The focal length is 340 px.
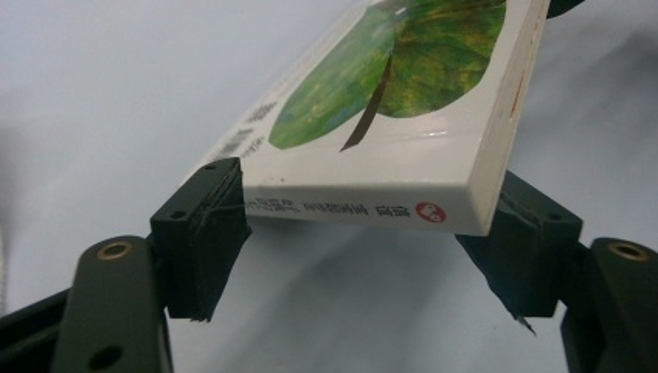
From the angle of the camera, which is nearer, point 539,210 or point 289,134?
point 539,210

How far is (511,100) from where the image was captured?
0.263 ft

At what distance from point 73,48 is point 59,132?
0.076 metres

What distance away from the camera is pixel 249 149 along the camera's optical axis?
5.40 inches

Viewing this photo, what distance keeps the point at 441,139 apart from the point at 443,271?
90 millimetres

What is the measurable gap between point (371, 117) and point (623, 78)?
22.4cm

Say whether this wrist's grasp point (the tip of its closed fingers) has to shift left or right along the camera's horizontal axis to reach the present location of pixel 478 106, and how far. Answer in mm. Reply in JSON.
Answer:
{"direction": "right", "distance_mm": 24}

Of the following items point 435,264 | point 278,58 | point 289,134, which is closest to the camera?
point 289,134

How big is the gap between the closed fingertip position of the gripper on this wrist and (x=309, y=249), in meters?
0.051

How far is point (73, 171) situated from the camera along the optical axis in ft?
0.558

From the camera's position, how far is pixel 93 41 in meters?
0.227

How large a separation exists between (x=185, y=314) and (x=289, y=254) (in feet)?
0.248

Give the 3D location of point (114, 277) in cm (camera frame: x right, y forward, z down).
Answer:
(-4.1, 6.3, 1.7)

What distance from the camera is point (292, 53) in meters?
0.223

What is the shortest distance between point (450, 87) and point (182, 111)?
159 mm

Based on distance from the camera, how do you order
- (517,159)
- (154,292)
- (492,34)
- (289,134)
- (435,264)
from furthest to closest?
(517,159), (435,264), (289,134), (492,34), (154,292)

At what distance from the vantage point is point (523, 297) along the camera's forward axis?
0.075 metres

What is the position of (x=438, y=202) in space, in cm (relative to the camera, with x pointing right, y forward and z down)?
(2.3, 7.0, 0.3)

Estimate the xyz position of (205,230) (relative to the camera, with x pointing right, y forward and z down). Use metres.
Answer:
(-0.028, 0.077, 0.010)

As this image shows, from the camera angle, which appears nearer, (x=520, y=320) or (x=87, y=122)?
(x=520, y=320)

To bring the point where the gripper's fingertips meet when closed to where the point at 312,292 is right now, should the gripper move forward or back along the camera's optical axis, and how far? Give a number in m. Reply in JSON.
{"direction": "forward", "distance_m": 0.030}

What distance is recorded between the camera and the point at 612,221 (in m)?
0.162

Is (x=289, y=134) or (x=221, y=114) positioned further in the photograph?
(x=221, y=114)

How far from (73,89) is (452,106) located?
0.733 ft

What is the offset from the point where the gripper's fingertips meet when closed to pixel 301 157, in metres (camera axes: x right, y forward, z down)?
(-0.018, -0.010, -0.011)

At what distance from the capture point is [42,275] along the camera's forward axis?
0.467 ft

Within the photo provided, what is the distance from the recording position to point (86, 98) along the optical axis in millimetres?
198
